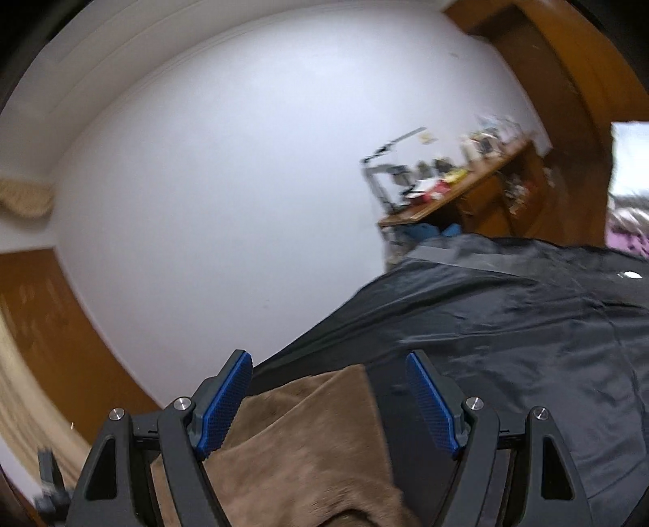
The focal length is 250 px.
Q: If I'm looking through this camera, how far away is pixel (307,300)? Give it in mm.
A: Looking through the camera, pixel (307,300) is about 1718 mm away.
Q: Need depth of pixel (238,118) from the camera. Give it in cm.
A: From the viewpoint of this photo, pixel (238,118) is 138.0 cm away.
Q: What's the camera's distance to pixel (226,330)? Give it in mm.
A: From the lens, pixel (226,330) is about 1614 mm away.
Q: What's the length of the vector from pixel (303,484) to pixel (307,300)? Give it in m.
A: In the real scene, pixel (303,484) and pixel (307,300) are separated by 1.533 m, point to point.
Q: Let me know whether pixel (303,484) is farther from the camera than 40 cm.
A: no
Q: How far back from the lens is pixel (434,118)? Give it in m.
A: Pixel (434,118) sits 1.647 m from the camera.
